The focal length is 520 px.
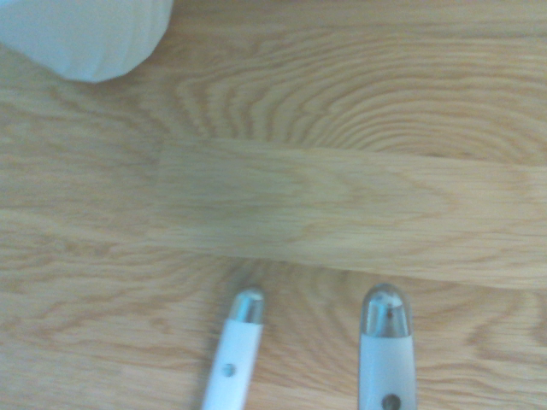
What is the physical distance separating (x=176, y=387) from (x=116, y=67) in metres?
0.139

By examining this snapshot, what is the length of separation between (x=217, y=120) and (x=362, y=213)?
0.076 meters

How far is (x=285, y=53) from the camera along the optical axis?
0.230 metres

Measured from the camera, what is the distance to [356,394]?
0.707 feet

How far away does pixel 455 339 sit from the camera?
0.698 ft

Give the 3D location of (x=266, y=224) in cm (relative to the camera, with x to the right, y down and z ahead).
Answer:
(-0.3, 0.8, 22.5)

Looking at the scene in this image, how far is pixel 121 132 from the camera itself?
0.236 m

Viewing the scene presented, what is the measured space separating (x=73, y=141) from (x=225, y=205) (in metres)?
0.077

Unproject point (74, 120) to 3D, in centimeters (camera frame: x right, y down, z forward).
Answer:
(-9.1, -4.0, 24.0)

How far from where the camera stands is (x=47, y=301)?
9.24 inches

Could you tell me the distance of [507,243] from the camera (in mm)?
213

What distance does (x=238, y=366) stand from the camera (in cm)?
20.9

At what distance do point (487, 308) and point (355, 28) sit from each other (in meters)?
0.131

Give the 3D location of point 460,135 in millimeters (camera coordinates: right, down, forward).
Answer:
(78, -30, 218)

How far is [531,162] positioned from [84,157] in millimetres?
193

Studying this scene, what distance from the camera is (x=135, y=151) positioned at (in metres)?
0.235

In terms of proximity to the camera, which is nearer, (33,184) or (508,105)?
(508,105)

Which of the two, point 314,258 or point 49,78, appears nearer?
point 314,258

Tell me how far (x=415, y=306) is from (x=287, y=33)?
13.0 centimetres

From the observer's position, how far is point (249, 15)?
23.3cm

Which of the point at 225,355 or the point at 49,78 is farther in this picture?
the point at 49,78
